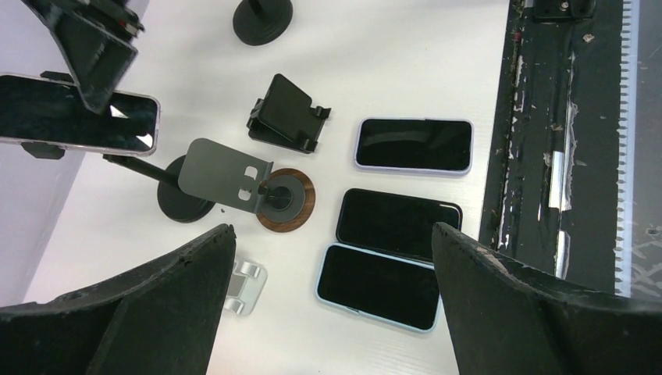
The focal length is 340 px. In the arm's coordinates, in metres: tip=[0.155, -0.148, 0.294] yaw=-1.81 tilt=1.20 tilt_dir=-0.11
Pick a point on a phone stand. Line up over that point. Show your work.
Phone stand: pixel (286, 123)
Going straight down, the gripper lands at: (405, 270)
Error right in the image ≈ -0.138 m
Error up in the image ≈ 0.191 m
Image right, in the arm's axes = (cos(yaw), sin(yaw)) = (cos(-1.81), sin(-1.81)) = (-0.237, -0.972)
Image up, in the arm's axes = (-sin(yaw), cos(yaw)) = (0.972, -0.237)
Move = error right · image right + error up · image up = -0.138 · (-0.237, -0.972) + 0.191 · (0.972, -0.237) = (0.218, 0.089) m
Goal = tip + move = (0.155, -0.148) + (0.218, 0.089) = (0.373, -0.059) m
Length of the move = √(0.218² + 0.089²) = 0.235 m
Lined up before moving (within 0.02 m)? 0.235 ≥ 0.02, so no
